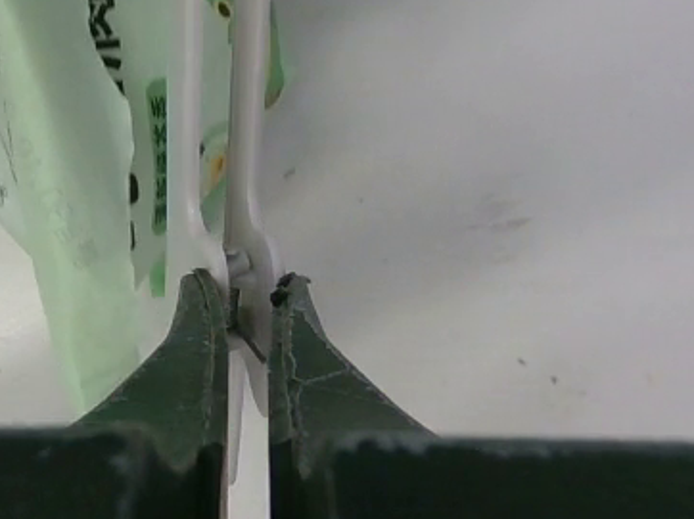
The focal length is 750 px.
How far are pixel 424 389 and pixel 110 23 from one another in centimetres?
27.5

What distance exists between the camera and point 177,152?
15.5cm

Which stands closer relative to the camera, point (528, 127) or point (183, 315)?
point (183, 315)

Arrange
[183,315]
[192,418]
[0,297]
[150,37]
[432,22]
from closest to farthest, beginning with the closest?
[192,418], [183,315], [150,37], [0,297], [432,22]

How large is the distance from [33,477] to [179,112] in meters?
0.12

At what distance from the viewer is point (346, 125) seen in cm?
40.7

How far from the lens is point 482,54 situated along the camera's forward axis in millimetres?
423

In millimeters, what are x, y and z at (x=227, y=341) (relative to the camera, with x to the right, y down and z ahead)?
(-17, 12, 106)

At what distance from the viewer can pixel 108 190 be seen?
0.21 meters

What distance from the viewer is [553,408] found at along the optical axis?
0.45m

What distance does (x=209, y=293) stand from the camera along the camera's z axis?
0.13m

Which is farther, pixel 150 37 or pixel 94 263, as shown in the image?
pixel 150 37

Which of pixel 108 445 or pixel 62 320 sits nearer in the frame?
pixel 108 445

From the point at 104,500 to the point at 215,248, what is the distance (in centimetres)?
11.2

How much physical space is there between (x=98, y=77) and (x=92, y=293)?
0.217ft

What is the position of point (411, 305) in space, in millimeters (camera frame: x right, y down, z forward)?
(35, 25, 426)

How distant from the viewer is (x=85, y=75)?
0.694 ft

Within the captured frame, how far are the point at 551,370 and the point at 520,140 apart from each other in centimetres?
13.4

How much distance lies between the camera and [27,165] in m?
0.20

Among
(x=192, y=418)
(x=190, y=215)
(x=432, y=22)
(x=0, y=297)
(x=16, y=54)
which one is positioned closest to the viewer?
(x=192, y=418)

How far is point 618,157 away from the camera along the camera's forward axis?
0.45 meters

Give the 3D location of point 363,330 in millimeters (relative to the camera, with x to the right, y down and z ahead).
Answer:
(8, 39, 420)

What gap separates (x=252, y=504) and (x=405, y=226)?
346 mm
